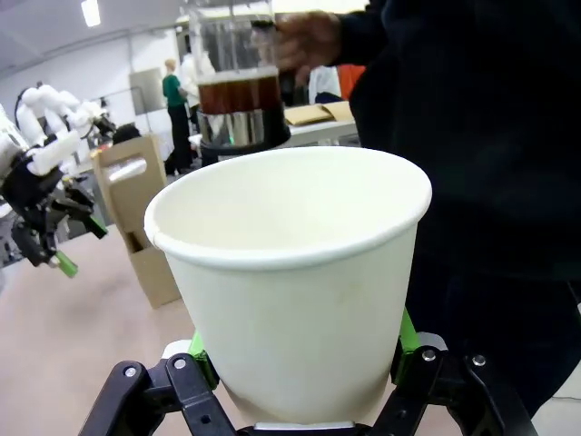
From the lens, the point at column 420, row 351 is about 10cm away.
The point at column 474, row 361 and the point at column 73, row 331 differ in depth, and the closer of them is the point at column 474, row 361.
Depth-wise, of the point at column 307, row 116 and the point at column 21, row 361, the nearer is the point at column 21, row 361.
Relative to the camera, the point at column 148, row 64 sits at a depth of 529cm.
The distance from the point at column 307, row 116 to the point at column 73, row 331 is 155cm.
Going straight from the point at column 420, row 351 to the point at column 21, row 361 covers 52cm.
